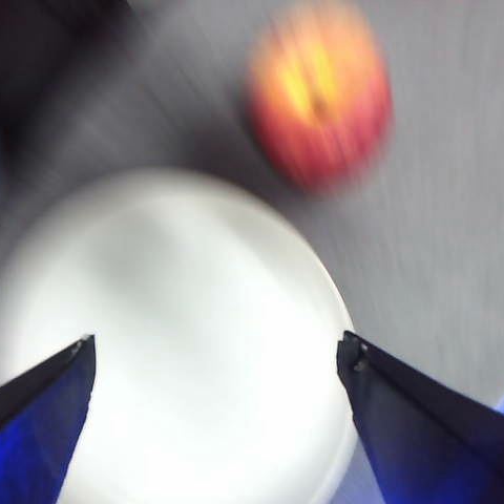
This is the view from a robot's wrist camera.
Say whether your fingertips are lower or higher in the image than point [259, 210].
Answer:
The fingertips are lower in the image.
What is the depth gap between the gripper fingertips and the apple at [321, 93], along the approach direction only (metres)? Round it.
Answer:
About 0.13 metres.
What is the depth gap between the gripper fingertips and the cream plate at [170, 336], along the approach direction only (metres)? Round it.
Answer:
About 0.14 metres.
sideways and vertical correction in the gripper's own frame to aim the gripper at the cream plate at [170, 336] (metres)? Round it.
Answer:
It's 0.03 metres left and 0.08 metres down in the gripper's frame.
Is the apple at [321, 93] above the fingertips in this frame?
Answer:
Yes.
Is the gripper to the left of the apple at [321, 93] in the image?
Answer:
Yes.
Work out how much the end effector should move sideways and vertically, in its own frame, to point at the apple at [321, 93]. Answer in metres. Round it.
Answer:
To center the apple at [321, 93] on the tool axis, the gripper moves 0.05 metres right and 0.06 metres up.
